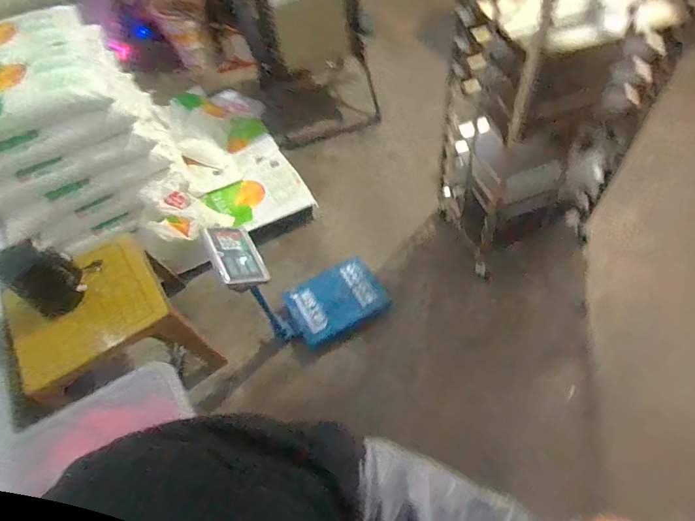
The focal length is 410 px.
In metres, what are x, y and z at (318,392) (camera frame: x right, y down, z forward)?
(-0.116, 0.562, 1.775)

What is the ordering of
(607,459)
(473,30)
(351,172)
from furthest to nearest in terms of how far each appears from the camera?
(351,172)
(607,459)
(473,30)

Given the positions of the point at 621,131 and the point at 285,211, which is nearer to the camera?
the point at 621,131

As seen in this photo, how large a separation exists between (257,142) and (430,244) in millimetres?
1287

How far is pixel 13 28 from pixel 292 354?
75.20 inches

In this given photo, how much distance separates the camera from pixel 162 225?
6.234ft

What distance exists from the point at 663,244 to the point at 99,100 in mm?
2481

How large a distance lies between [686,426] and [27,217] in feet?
9.27

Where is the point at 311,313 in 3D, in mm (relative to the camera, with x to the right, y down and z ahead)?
(-151, 233, 1830)

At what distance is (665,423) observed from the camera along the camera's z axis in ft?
5.19

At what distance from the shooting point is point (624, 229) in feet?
6.20

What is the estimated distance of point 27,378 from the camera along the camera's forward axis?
1.42m

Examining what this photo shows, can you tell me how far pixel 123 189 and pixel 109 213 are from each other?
141 mm

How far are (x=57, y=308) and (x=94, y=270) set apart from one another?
0.579 feet

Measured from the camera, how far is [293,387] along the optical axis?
172.7 cm

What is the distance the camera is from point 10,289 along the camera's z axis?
1626 mm

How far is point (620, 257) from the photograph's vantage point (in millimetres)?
1886

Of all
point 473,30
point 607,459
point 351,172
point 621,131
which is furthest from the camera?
point 351,172

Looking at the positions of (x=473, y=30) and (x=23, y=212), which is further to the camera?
(x=23, y=212)

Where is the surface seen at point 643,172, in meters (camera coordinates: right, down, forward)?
(1.418, -0.421, 1.844)

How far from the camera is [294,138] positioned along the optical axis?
2685 mm

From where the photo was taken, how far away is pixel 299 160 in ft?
8.52
